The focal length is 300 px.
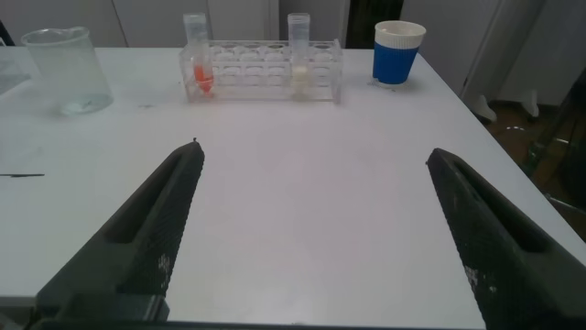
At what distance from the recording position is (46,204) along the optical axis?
304 millimetres

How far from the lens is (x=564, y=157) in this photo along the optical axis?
1.282 metres

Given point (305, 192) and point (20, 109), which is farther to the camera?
point (20, 109)

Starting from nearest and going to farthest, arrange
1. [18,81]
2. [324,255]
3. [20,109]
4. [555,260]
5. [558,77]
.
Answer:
1. [555,260]
2. [324,255]
3. [20,109]
4. [18,81]
5. [558,77]

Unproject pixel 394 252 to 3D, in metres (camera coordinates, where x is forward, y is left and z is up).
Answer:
(0.262, -0.092, -0.074)

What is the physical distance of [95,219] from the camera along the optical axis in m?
0.289

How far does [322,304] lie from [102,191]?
0.848 feet

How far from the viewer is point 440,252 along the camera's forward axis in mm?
262

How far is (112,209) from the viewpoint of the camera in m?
0.298

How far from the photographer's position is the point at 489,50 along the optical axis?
1430mm

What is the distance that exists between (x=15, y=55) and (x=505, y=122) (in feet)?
6.794

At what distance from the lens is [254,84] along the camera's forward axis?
1.485ft

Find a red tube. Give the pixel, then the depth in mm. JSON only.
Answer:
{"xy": [198, 56], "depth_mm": 437}

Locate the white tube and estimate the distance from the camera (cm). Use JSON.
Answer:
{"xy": [299, 56], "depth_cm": 43.2}

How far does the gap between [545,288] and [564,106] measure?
1148 mm

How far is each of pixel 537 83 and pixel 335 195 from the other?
2.015m

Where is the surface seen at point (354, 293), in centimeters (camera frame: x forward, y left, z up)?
(23.3, -5.1, -9.9)

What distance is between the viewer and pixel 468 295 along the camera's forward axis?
0.233 meters

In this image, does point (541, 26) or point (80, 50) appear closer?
point (80, 50)
